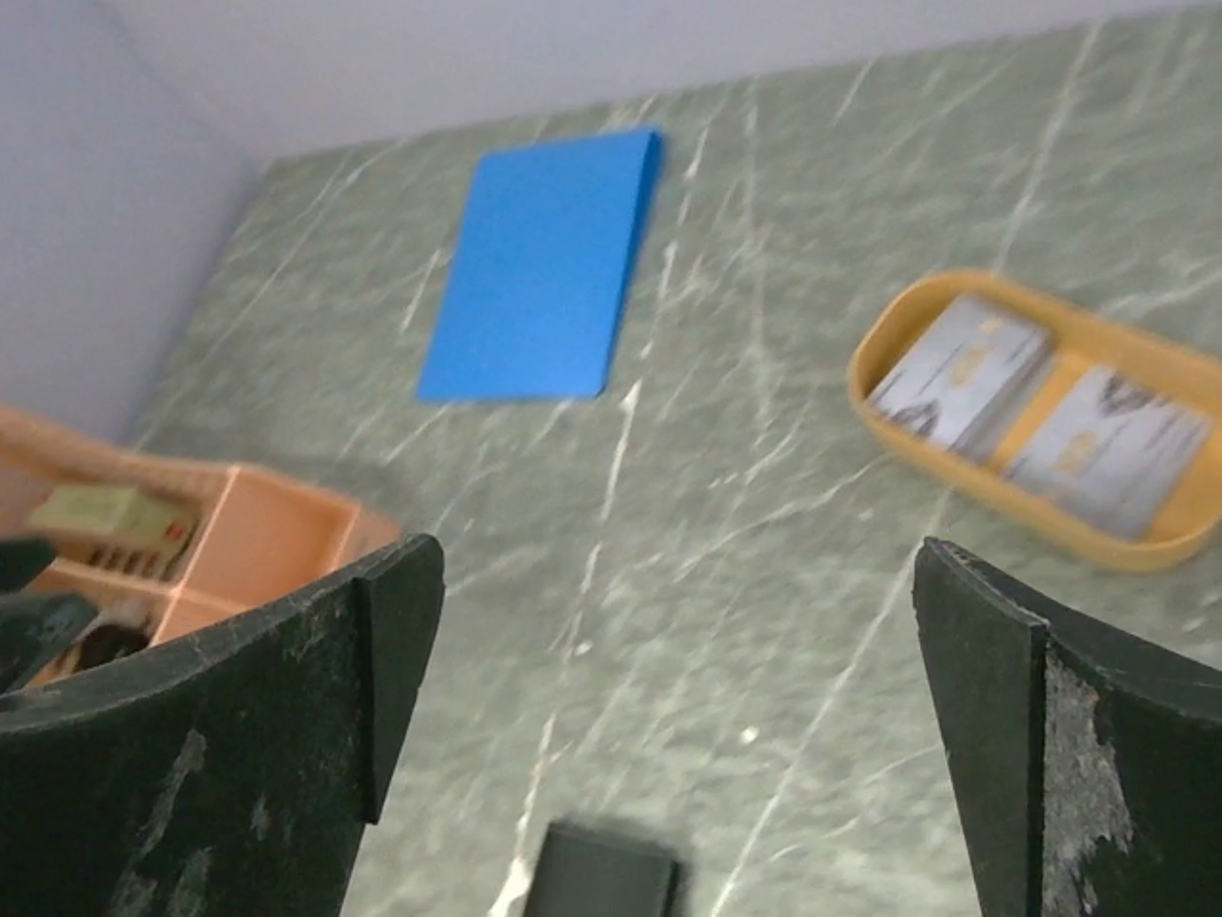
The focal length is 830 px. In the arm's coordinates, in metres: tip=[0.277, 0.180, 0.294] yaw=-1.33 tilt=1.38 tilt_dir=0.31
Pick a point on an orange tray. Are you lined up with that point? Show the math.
Orange tray: at (1190, 377)
Where the gripper would land if it went straight down: (918, 769)
Error right in the image ≈ 0.151 m
Error up in the image ≈ 0.164 m
Image right, in the arm's axes = (cos(yaw), sin(yaw)) = (cos(-1.33), sin(-1.33)) = (0.238, -0.971)
Image up, in the arm's axes = (-sin(yaw), cos(yaw)) = (0.971, 0.238)
Move = error right × image right + error up × image up = 0.151 × (0.238, -0.971) + 0.164 × (0.971, 0.238) = (0.195, -0.108) m
New position = tip + move = (0.277, 0.180) + (0.195, -0.108) = (0.472, 0.072) m
Distance to move = √(0.195² + (-0.108)²) = 0.223 m
Lined up (within 0.02 m)? 0.223 ≥ 0.02, so no
